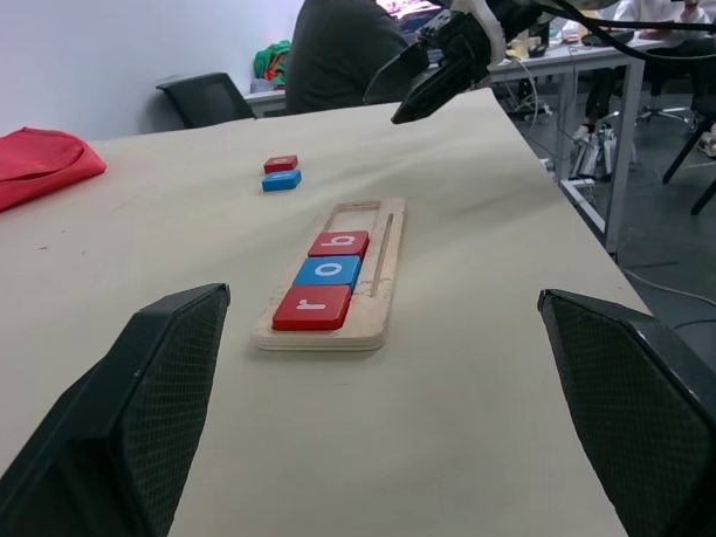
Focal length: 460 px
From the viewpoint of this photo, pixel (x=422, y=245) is 28.8 centimetres away.
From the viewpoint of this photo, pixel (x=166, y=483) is 6.9 centimetres away.
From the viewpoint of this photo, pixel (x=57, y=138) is 55.7 centimetres away.
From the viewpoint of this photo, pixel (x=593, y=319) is 8.2 centimetres away.
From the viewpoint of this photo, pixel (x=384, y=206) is 33.2 centimetres away.
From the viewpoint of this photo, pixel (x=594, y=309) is 8.3 centimetres away.
